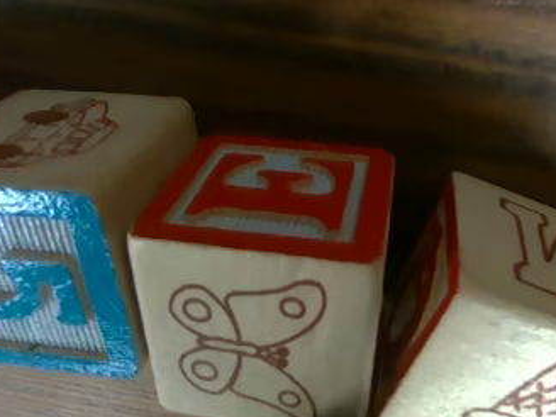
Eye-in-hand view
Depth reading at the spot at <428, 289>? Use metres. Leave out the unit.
0.071

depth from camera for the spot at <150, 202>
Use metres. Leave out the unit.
0.073

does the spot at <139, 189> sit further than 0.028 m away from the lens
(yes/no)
Yes

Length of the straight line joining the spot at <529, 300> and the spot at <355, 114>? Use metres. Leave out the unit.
0.037

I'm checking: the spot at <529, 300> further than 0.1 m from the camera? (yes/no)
No

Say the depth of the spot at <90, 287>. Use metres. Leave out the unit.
0.069

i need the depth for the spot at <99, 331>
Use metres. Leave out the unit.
0.073

